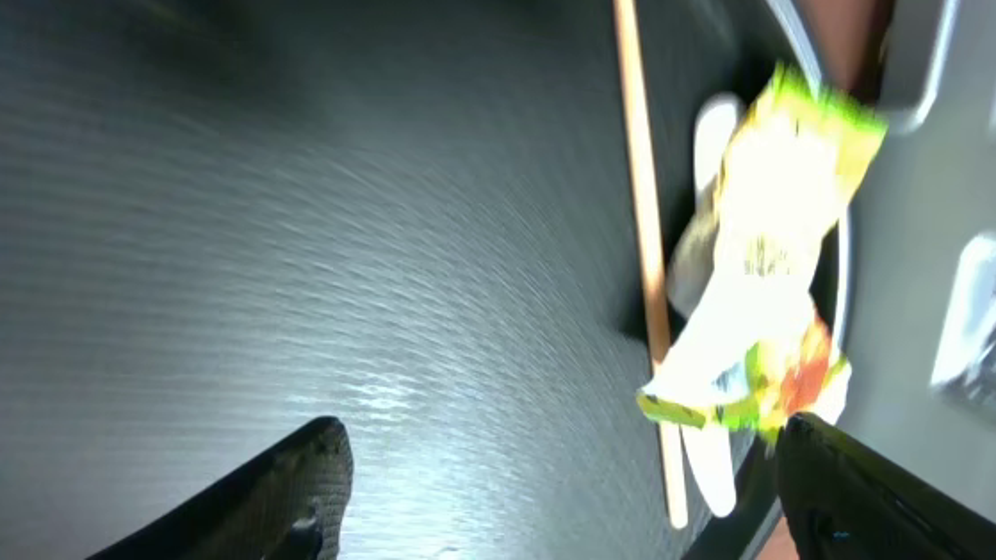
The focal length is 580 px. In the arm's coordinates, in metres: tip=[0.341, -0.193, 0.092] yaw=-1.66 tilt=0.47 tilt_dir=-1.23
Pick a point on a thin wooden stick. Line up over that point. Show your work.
Thin wooden stick: at (640, 223)
Where the gripper would land: (430, 269)
Error right in the image ~ 0.075 m
Error up in the image ~ 0.009 m
Image right, in the arm's axes = (cos(yaw), sin(yaw)) = (cos(-1.66), sin(-1.66)) = (-0.089, -0.996)
Image up, in the arm's axes = (-sin(yaw), cos(yaw)) = (0.996, -0.089)
Move = error right * image right + error up * image up = 0.075 * (-0.089, -0.996) + 0.009 * (0.996, -0.089) = (0.002, -0.076) m
Target = tip + move = (0.341, -0.193) + (0.002, -0.076) = (0.343, -0.269) m
Distance to move = sqrt(0.002**2 + (-0.076)**2) = 0.076 m
Lined up to begin with (within 0.02 m)? 0.076 >= 0.02, so no
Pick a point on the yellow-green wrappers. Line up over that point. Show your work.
Yellow-green wrappers: at (765, 257)
Where the gripper would land: (430, 269)
Error right in the image ~ 0.111 m
Error up in the image ~ -0.001 m
Image right, in the arm's axes = (cos(yaw), sin(yaw)) = (cos(-1.66), sin(-1.66)) = (-0.089, -0.996)
Image up, in the arm's axes = (-sin(yaw), cos(yaw)) = (0.996, -0.089)
Move = error right * image right + error up * image up = 0.111 * (-0.089, -0.996) + (-0.001) * (0.996, -0.089) = (-0.011, -0.110) m
Target = tip + move = (0.341, -0.193) + (-0.011, -0.110) = (0.330, -0.303) m
Distance to move = sqrt((-0.011)**2 + (-0.110)**2) = 0.111 m
Lined up to begin with (within 0.02 m)? 0.111 >= 0.02, so no
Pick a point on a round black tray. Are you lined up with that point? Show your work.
Round black tray: at (259, 186)
Where the gripper would land: (430, 269)
Error right in the image ~ -0.045 m
Error up in the image ~ 0.029 m
Image right, in the arm's axes = (cos(yaw), sin(yaw)) = (cos(-1.66), sin(-1.66)) = (-0.089, -0.996)
Image up, in the arm's axes = (-sin(yaw), cos(yaw)) = (0.996, -0.089)
Move = error right * image right + error up * image up = -0.045 * (-0.089, -0.996) + 0.029 * (0.996, -0.089) = (0.033, 0.042) m
Target = tip + move = (0.341, -0.193) + (0.033, 0.042) = (0.374, -0.151) m
Distance to move = sqrt(0.033**2 + 0.042**2) = 0.053 m
Lined up (within 0.02 m)? 0.053 >= 0.02, so no
